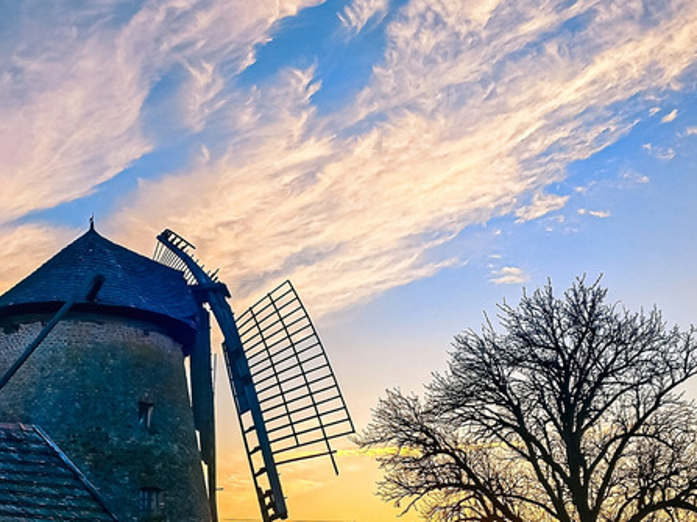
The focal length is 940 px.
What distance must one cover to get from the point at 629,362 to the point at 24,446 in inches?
771

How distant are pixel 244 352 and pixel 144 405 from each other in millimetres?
3876

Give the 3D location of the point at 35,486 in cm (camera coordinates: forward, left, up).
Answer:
(1393, 482, -351)

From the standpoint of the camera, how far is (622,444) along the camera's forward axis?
94.8ft

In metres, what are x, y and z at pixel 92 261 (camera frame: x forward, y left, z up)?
(25.73, 7.16, -0.02)

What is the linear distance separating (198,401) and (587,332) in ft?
38.2

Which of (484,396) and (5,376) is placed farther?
(484,396)

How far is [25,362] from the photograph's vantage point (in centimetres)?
2397

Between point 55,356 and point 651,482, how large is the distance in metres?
17.2

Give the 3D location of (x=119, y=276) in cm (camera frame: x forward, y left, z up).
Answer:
(2560, 637, -45)

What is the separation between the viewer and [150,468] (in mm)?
24610

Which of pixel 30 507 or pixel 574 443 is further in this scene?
pixel 574 443

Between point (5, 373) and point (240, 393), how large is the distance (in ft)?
22.6

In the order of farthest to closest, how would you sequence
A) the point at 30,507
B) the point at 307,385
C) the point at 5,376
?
the point at 307,385 > the point at 5,376 > the point at 30,507

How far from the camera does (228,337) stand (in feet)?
90.7

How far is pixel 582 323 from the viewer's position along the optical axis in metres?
29.3

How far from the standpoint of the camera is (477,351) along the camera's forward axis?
30.0 meters

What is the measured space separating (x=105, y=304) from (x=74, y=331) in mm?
1103

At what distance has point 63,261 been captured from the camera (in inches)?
1018

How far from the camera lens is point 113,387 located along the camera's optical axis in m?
24.4

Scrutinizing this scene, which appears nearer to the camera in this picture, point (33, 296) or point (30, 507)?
point (30, 507)

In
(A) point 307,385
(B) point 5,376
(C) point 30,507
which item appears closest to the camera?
(C) point 30,507

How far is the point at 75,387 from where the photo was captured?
23.9 meters
